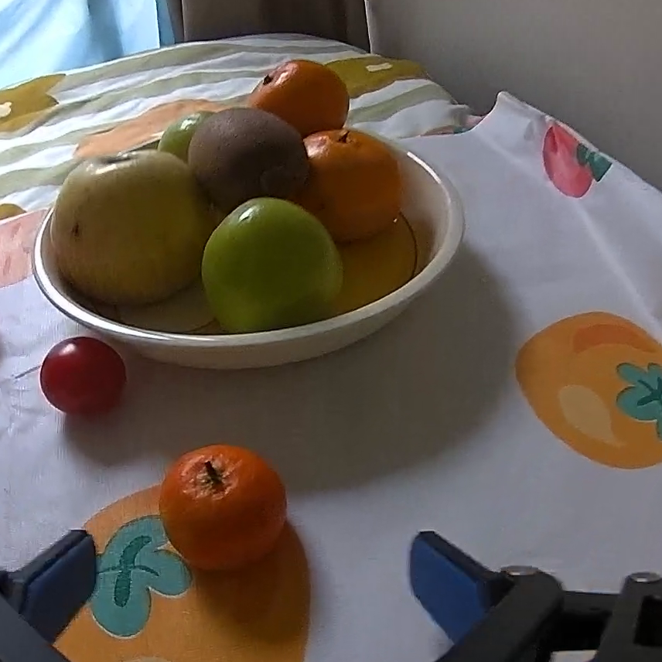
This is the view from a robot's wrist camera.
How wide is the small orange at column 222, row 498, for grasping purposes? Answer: Approx. 3.8 cm.
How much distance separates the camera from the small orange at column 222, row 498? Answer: Approx. 16.2 cm.
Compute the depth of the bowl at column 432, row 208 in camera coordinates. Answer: Approx. 25.6 cm.
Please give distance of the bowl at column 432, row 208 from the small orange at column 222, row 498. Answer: Approx. 18.0 cm.
